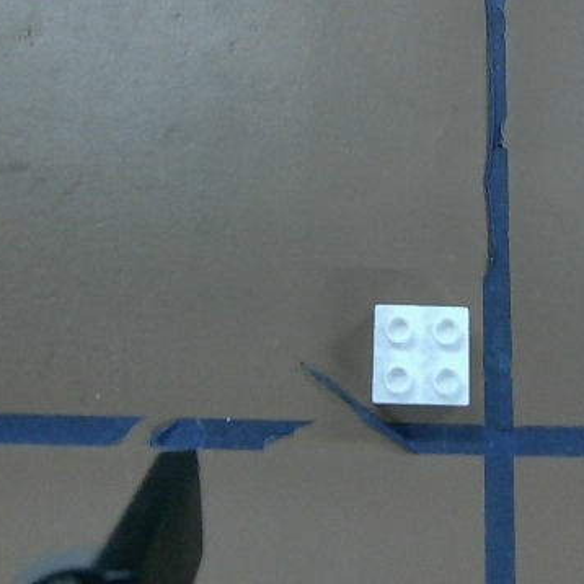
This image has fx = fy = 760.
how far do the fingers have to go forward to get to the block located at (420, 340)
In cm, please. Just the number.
9.2
